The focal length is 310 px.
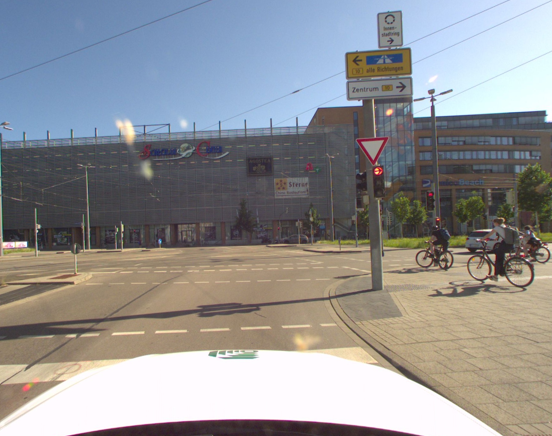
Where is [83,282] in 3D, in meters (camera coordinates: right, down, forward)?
(-6.38, 2.11, 9.16)

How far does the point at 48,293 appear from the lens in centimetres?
737

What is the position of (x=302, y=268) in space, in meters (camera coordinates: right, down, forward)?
(1.05, 2.19, 13.61)

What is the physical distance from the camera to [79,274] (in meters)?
10.4

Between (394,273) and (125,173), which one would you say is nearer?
(394,273)

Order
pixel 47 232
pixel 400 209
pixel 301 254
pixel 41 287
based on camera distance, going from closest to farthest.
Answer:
pixel 41 287, pixel 301 254, pixel 400 209, pixel 47 232

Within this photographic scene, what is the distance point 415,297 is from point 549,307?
6.64 feet

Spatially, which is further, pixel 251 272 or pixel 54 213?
pixel 54 213

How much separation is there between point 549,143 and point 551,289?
94.4 m

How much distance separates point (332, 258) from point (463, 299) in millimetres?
11380

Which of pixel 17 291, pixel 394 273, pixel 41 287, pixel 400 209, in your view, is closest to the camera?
pixel 17 291

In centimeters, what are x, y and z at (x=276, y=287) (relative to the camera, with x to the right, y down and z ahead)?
(-4, 201, 893)

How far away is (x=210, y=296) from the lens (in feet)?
24.8

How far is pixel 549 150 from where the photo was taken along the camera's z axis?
81654 millimetres

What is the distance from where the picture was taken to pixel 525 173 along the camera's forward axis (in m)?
30.5

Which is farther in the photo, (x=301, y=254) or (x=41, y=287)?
(x=301, y=254)

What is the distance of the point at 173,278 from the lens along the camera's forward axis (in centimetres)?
1027

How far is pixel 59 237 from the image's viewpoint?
58.5 meters

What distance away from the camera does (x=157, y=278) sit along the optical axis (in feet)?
33.8

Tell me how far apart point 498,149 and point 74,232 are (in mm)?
94680

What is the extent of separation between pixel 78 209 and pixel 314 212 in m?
48.3

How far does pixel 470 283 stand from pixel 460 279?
803 mm

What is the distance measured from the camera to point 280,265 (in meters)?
14.8
